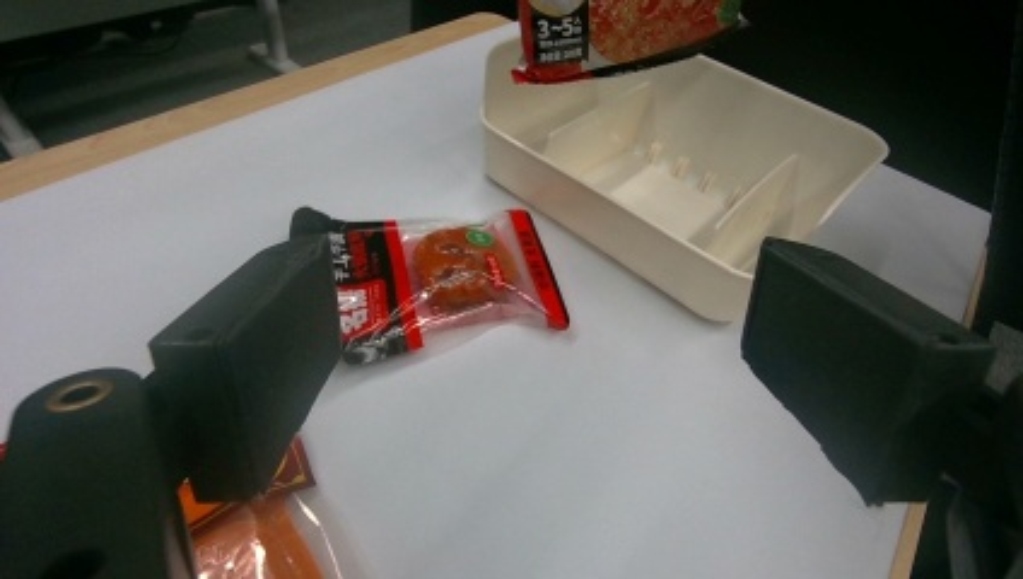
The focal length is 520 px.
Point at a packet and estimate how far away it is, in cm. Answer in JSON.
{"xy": [592, 39], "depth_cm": 31.1}
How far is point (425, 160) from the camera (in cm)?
40.6
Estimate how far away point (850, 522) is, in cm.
24.7
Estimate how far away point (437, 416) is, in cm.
26.0
